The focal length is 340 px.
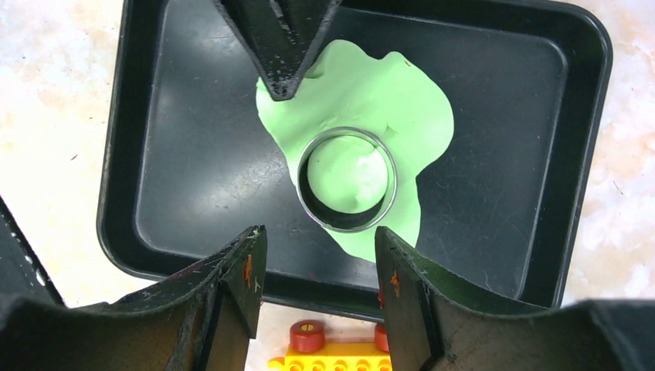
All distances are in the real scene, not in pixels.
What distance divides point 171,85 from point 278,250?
15.6cm

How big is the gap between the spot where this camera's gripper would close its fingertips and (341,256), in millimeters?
120

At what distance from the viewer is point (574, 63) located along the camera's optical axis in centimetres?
24.2

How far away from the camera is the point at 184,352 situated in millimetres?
66

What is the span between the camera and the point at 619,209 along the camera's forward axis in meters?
0.25

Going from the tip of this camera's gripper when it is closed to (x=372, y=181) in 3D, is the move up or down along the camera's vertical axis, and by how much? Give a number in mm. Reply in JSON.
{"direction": "up", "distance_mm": 25}

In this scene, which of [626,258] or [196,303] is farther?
[626,258]

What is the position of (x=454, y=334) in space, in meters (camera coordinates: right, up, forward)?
(0.023, -0.027, 0.060)

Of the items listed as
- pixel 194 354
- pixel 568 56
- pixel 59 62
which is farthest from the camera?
pixel 59 62

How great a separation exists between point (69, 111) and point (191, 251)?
0.499ft

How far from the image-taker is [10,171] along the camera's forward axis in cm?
27.4

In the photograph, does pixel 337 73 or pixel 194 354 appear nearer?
pixel 194 354

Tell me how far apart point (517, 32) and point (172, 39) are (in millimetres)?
266

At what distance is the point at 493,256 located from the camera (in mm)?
257

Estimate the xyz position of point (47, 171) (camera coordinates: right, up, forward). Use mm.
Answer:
(-231, 13, 272)

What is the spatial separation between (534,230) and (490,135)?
0.08m

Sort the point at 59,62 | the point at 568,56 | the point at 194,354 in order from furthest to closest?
1. the point at 59,62
2. the point at 568,56
3. the point at 194,354

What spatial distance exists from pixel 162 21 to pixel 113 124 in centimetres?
9.1

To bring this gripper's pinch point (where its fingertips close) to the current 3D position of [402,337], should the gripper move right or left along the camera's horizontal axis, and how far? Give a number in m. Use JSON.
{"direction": "right", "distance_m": 0.026}

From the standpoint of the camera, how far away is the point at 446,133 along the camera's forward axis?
253 millimetres

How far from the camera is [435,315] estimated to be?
0.231 feet

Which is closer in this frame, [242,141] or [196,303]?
[196,303]

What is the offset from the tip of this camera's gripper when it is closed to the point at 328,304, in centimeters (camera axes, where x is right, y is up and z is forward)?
(0.5, -6.5, 9.4)

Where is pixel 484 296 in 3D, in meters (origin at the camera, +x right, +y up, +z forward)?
(0.036, -0.025, 0.076)

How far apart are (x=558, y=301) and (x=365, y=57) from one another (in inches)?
8.82

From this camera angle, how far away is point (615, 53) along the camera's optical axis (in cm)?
24.6

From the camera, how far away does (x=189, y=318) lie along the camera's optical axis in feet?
0.22
